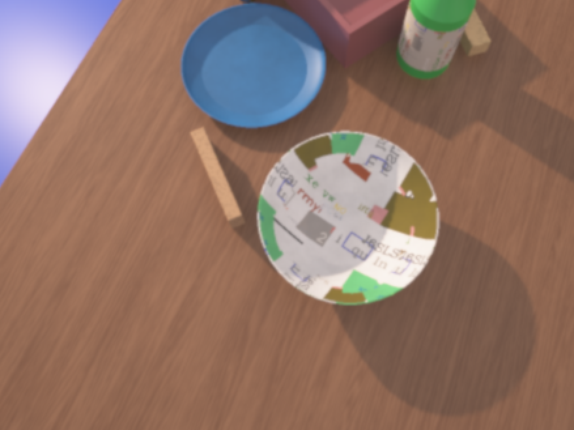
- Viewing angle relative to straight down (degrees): 18°
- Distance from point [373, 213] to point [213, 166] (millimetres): 159 millimeters
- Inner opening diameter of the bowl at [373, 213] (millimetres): 155 millimeters
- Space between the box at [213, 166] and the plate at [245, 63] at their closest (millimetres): 18 millimeters
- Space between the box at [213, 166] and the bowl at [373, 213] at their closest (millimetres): 26 millimeters
